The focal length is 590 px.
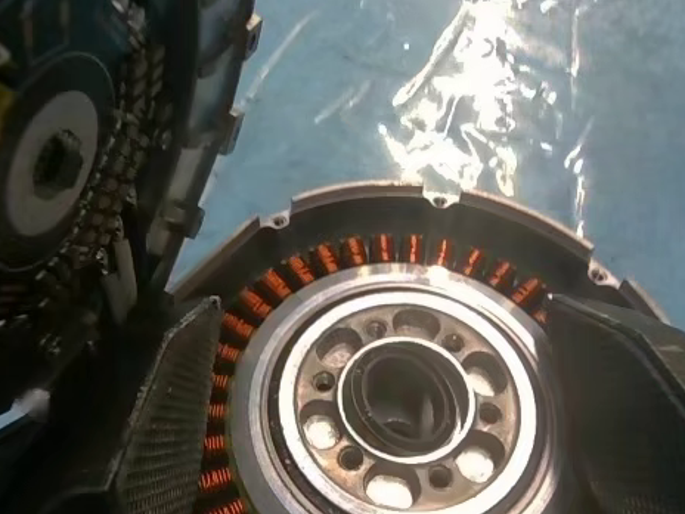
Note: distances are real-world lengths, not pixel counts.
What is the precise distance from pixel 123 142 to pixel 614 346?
6.9 centimetres

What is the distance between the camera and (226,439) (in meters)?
0.09

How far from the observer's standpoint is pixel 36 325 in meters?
0.06

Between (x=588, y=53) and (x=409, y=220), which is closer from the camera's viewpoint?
(x=409, y=220)

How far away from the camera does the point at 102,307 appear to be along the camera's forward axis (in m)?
0.07

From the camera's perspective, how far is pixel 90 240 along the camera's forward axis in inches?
2.65

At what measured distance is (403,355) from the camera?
0.322ft

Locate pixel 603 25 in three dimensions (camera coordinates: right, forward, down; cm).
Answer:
(9.9, 22.5, -8.8)

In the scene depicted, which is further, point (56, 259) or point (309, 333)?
point (309, 333)

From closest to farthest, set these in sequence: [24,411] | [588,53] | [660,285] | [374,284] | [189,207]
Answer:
[24,411] → [189,207] → [374,284] → [660,285] → [588,53]

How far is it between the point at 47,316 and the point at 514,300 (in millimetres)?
78

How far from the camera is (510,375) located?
96mm

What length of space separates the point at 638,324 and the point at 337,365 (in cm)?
4.6

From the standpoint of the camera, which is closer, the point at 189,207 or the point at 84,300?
the point at 84,300

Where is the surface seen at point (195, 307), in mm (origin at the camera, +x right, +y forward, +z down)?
(-23, 89, 8)

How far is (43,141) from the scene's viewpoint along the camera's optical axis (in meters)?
0.06

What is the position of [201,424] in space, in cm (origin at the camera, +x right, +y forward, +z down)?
(-2.1, 8.7, 2.6)

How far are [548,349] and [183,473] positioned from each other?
0.06m

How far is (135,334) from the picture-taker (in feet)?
0.25

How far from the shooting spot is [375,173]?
0.17 meters

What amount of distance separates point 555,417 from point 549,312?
18 millimetres

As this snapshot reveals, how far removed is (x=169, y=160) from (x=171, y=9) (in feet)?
0.07

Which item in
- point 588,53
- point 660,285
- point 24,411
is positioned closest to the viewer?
point 24,411
